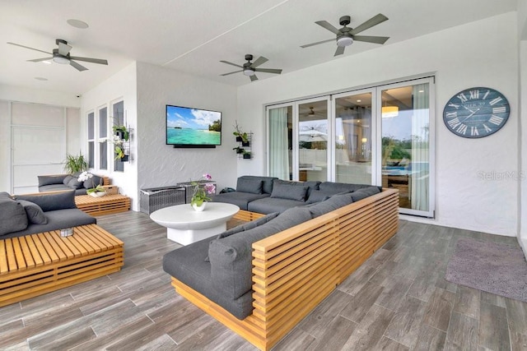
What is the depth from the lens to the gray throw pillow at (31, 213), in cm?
310.2
